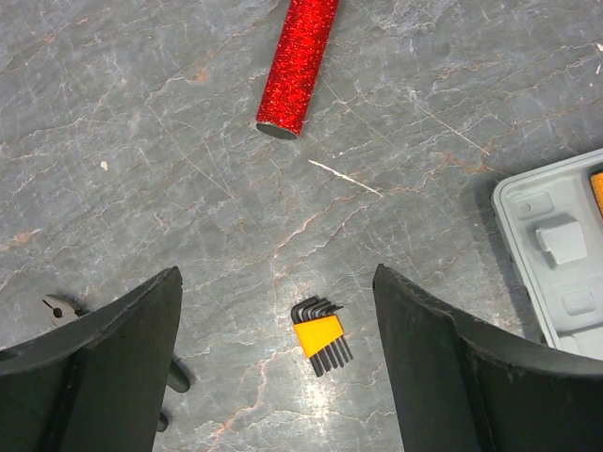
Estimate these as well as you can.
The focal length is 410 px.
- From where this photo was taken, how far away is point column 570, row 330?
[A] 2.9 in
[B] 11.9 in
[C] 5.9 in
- [B]
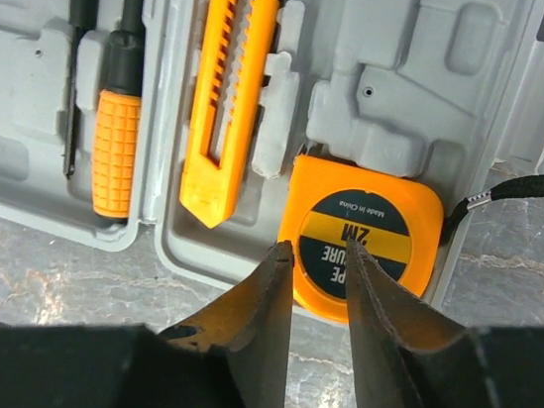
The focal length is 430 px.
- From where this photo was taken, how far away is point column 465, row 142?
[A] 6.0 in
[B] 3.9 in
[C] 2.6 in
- [A]
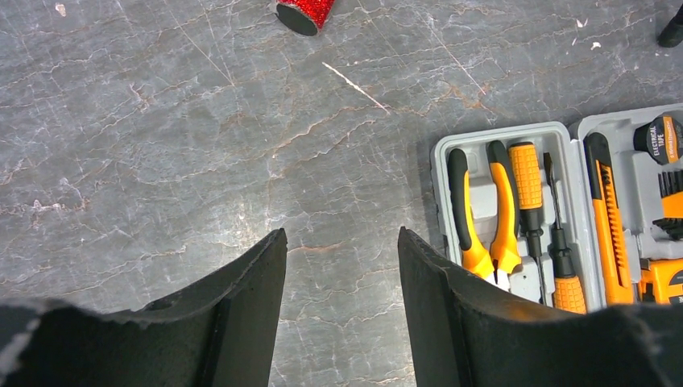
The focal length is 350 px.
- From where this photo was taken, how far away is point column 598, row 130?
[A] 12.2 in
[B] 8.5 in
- [A]
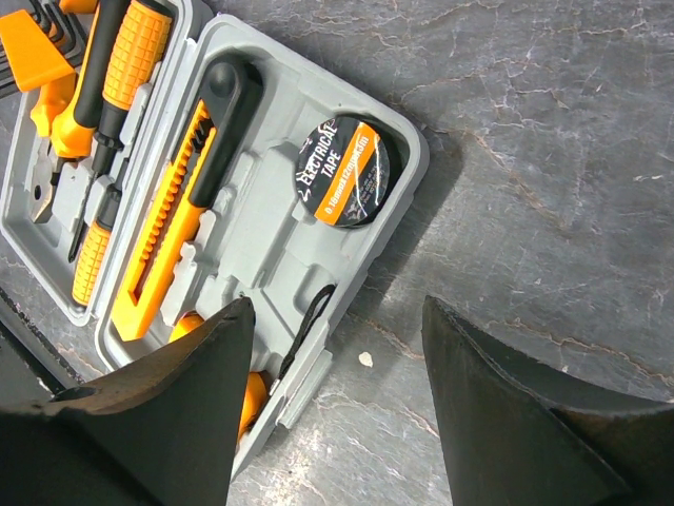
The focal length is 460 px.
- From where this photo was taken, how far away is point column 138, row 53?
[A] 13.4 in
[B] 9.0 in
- [B]
